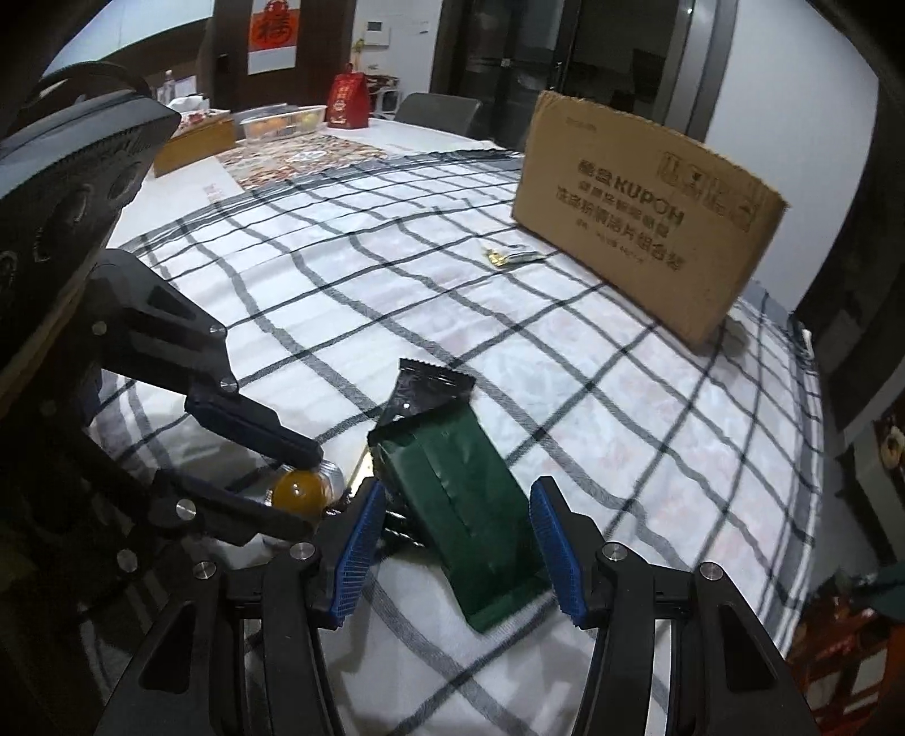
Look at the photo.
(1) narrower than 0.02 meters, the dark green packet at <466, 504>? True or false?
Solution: false
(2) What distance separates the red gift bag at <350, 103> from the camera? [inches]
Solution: 27.3 inches
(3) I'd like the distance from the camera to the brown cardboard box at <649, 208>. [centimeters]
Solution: 21.6 centimeters
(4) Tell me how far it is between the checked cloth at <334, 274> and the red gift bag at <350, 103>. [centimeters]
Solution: 86.7 centimeters
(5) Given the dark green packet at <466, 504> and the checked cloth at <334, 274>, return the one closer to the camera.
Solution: the dark green packet
